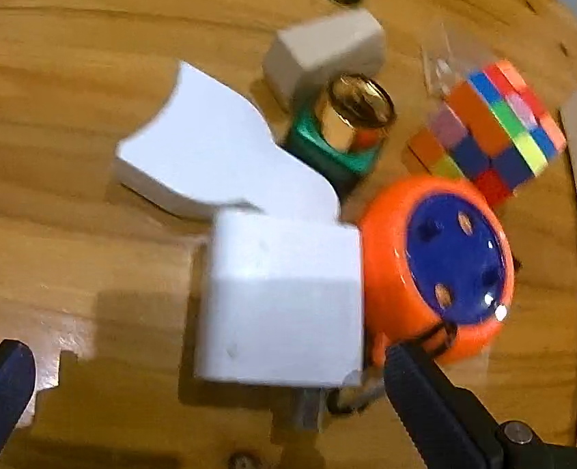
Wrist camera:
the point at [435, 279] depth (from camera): 151 millimetres.
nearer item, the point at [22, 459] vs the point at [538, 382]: The point at [22, 459].
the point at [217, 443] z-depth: 139 millimetres.
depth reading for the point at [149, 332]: 145 millimetres.
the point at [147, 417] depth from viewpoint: 134 millimetres.
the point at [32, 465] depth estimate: 112 millimetres.
